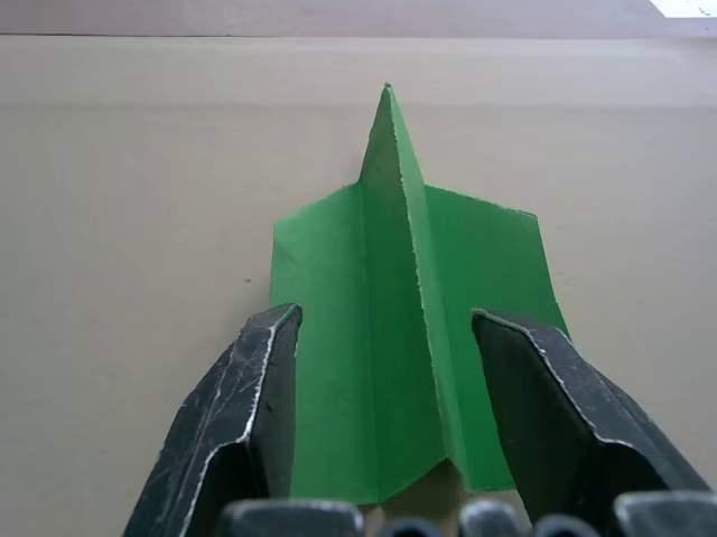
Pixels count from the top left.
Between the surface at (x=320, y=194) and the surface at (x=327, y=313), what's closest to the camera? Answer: the surface at (x=327, y=313)
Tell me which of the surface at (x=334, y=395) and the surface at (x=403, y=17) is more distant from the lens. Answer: the surface at (x=403, y=17)
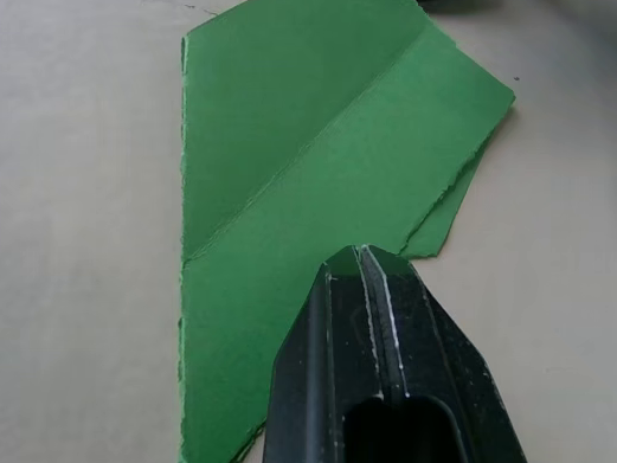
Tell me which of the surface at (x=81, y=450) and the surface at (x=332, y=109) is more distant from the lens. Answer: the surface at (x=332, y=109)
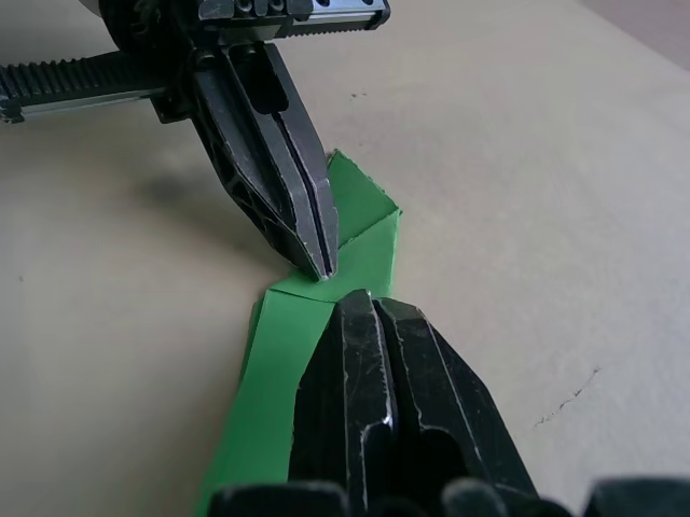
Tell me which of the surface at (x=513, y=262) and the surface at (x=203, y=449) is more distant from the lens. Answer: the surface at (x=513, y=262)
